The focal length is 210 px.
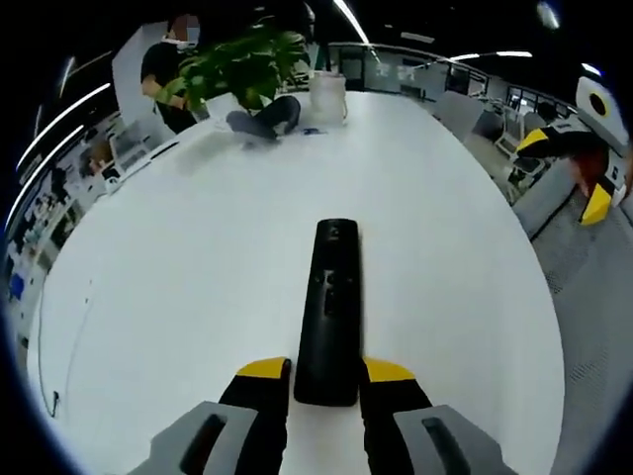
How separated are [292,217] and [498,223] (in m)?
0.27

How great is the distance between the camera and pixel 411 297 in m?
0.15

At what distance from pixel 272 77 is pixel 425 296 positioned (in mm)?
490

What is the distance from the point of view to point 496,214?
22.2 cm

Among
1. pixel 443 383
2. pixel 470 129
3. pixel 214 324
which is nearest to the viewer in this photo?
pixel 443 383

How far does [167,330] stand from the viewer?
134 millimetres

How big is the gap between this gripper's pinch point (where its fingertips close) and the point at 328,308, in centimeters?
1.8

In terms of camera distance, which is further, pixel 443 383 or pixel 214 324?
pixel 214 324

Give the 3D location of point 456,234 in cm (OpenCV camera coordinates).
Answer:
(14.1, -2.1, 19.7)

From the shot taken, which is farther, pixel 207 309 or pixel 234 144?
pixel 234 144

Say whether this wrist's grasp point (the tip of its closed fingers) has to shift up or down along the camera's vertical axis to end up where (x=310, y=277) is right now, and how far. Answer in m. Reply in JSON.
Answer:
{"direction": "up", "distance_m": 0.032}

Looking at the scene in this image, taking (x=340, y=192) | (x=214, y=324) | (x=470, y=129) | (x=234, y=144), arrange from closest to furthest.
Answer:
1. (x=214, y=324)
2. (x=340, y=192)
3. (x=234, y=144)
4. (x=470, y=129)

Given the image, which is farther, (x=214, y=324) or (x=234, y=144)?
(x=234, y=144)

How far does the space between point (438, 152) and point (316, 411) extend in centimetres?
44.5

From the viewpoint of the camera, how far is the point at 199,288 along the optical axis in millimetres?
162

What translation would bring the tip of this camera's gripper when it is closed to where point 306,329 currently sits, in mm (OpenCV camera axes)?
(-12, 0, 7)

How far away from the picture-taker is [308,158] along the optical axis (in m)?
0.31

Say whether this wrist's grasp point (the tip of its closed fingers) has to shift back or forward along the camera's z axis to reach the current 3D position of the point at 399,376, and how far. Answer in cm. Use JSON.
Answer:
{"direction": "back", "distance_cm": 4.4}

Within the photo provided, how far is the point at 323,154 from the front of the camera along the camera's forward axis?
0.32 metres

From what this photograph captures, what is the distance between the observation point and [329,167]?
0.941 feet

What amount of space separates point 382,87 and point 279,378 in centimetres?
633.7

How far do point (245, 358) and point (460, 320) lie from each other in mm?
166

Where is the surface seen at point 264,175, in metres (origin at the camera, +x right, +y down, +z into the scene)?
(-0.092, -0.113, 0.281)

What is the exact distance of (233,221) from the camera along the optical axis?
0.22 meters

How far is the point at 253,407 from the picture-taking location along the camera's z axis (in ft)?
0.19

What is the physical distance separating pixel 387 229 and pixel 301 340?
13.5 centimetres

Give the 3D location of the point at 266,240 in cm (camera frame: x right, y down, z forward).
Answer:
(-5.9, -1.2, 19.6)
